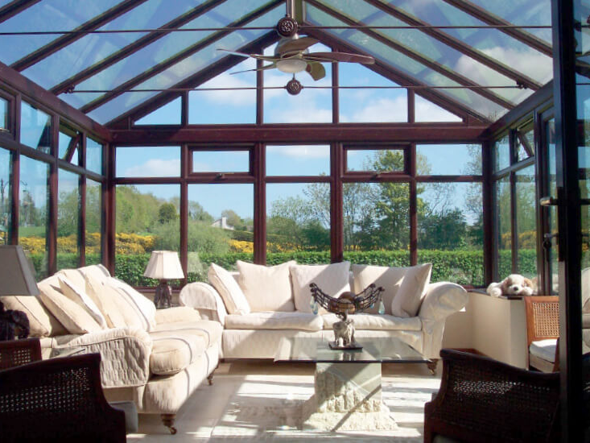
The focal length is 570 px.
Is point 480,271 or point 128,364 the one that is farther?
point 480,271

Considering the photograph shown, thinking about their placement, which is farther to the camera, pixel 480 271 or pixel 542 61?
pixel 480 271

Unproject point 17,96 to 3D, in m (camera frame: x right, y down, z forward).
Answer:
(-2.25, -1.01, 4.62)

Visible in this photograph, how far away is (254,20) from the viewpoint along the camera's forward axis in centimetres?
610

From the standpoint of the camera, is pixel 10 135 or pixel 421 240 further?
pixel 421 240

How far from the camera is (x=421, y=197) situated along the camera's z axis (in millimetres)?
6687

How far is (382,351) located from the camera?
3813 millimetres

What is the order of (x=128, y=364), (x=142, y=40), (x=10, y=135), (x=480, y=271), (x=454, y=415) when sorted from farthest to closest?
1. (x=480, y=271)
2. (x=142, y=40)
3. (x=10, y=135)
4. (x=128, y=364)
5. (x=454, y=415)

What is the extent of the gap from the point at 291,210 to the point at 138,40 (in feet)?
8.30

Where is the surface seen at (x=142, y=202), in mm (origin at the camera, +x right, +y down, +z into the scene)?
(-1782, -222, 6705)

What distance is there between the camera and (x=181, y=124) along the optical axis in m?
6.71

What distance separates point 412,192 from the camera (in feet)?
21.9

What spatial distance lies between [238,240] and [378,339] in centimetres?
276

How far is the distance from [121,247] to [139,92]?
1801mm

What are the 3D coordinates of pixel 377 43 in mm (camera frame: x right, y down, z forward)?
(888, -1902, 6152)

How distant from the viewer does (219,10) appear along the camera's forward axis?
5561 mm

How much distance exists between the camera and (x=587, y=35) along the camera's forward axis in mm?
1697

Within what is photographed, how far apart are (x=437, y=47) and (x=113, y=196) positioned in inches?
155

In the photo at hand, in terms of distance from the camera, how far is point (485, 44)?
5.17 m

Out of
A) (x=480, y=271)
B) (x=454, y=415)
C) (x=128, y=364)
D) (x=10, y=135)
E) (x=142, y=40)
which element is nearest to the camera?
(x=454, y=415)

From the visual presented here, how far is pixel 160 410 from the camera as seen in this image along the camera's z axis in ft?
11.1

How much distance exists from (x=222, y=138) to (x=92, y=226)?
1768mm

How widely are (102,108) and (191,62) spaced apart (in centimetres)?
108
